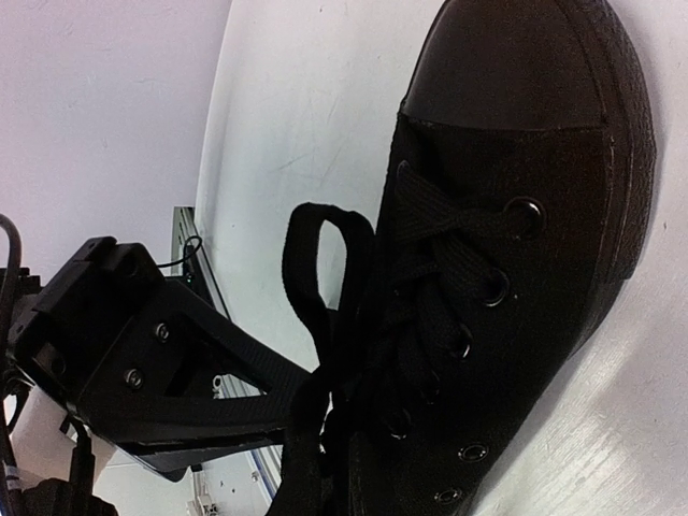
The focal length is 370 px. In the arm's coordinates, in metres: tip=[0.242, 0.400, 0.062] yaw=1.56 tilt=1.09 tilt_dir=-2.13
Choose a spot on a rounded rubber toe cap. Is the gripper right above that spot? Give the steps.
Rounded rubber toe cap: pixel (502, 65)
Where the gripper would land: (384, 431)
Gap right in the picture ≈ 0.038 m
Gap up in the picture ≈ 0.096 m
Picture right, in the arm's axes = (cos(yaw), sin(yaw)) = (cos(1.56), sin(1.56)) = (0.011, 1.000)
Picture up, in the arm's axes = (-sin(yaw), cos(yaw)) = (-1.000, 0.011)
Move = gap right · picture right + gap up · picture up = 0.038 · (0.011, 1.000) + 0.096 · (-1.000, 0.011) = (-0.096, 0.039) m
Goal = tip + move = (0.242, 0.400) + (-0.096, 0.039) = (0.146, 0.439) m
Distance to move = √((-0.096)² + 0.039²) = 0.104 m
Lined up (within 0.02 m)? 0.104 ≥ 0.02, so no
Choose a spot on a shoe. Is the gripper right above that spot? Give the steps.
Shoe: pixel (502, 252)
Where the gripper would land: (384, 431)
Gap right in the picture ≈ 0.034 m
Gap up in the picture ≈ 0.052 m
Picture right, in the arm's axes = (cos(yaw), sin(yaw)) = (cos(1.56), sin(1.56)) = (0.011, 1.000)
Picture up, in the arm's axes = (-sin(yaw), cos(yaw)) = (-1.000, 0.011)
Move = gap right · picture right + gap up · picture up = 0.034 · (0.011, 1.000) + 0.052 · (-1.000, 0.011) = (-0.052, 0.035) m
Goal = tip + move = (0.242, 0.400) + (-0.052, 0.035) = (0.190, 0.435) m
Distance to move = √((-0.052)² + 0.035²) = 0.063 m
Lined up (within 0.02 m)? 0.063 ≥ 0.02, so no
